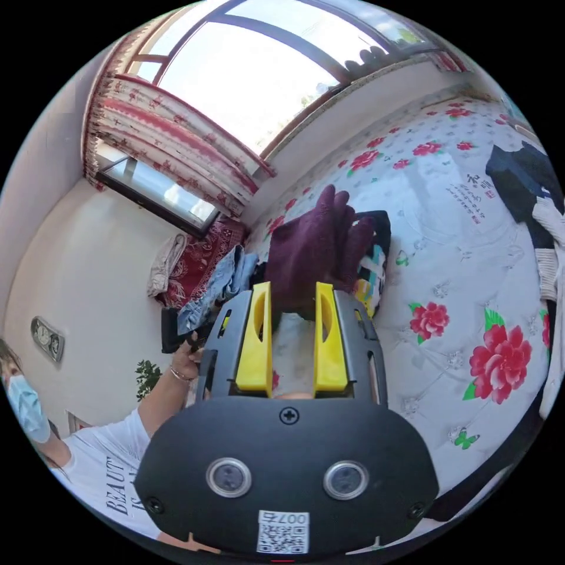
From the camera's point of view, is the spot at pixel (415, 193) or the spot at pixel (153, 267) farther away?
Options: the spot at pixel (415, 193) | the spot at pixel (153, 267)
the spot at pixel (153, 267)
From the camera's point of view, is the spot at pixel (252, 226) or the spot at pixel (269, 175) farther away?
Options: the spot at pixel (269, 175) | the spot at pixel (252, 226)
the spot at pixel (252, 226)
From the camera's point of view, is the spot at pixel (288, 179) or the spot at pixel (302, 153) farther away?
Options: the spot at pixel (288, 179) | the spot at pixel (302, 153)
the spot at pixel (288, 179)
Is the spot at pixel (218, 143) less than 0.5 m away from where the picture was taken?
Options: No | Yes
No
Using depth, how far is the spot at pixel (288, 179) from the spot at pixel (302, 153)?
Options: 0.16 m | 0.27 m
0.27 m
